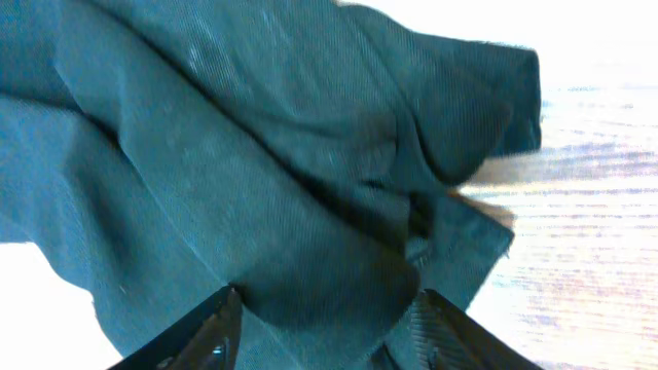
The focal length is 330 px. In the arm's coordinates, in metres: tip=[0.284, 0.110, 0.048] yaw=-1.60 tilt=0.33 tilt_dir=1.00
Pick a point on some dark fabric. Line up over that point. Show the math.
Dark fabric: pixel (243, 138)
Going straight down, the gripper lands at: (326, 304)
Error right in the image ≈ -0.033 m
Error up in the image ≈ 0.044 m
Image right, in the arm's axes = (cos(yaw), sin(yaw)) = (cos(-1.60), sin(-1.60)) = (-0.029, -1.000)
Image up, in the arm's axes = (-sin(yaw), cos(yaw)) = (1.000, -0.029)
Move = error right × image right + error up × image up = -0.033 × (-0.029, -1.000) + 0.044 × (1.000, -0.029) = (0.045, 0.032) m
Target = tip + move = (0.284, 0.110) + (0.045, 0.032) = (0.329, 0.142) m
Length of the move = √(0.045² + 0.032²) = 0.055 m
Lined up before the move (within 0.02 m)? 0.055 ≥ 0.02, so no
